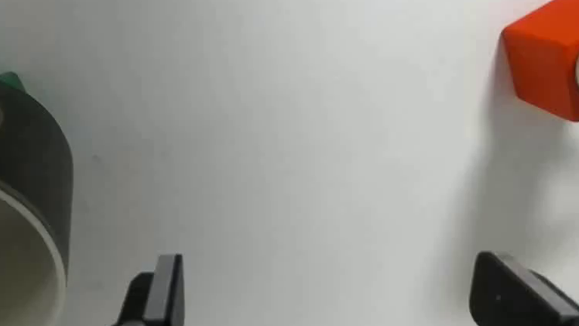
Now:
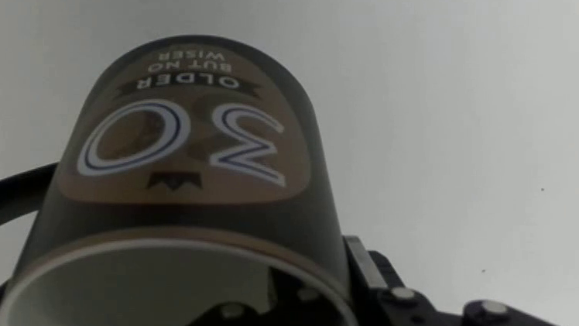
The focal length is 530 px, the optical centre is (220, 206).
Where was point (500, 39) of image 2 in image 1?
[353, 308]
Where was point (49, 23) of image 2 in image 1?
out of view
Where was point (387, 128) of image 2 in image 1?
out of view
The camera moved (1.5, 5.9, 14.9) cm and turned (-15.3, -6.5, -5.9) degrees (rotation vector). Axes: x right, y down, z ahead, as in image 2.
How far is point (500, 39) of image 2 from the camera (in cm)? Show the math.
In image 1: (353, 308)
Lens distortion: small
With the camera's turn undone = (353, 308) rotated by (15.3, 6.5, 5.9) degrees = (412, 183)
Shift in y = 183 - 39 = 144 px
Pixels from centre = 183 - 206 = -23 px
Depth = (focal length × move down - pixels from centre × move ahead) / shift = (530 × 5.9 - (-23) × 14.9) / 144 = (3127 - (-342.7)) / 144 = 3469.7 / 144 = 24.1 cm
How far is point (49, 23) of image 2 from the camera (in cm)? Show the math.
In image 1: out of view, so can't triangulate
Estimated depth ≈ 22.7 cm
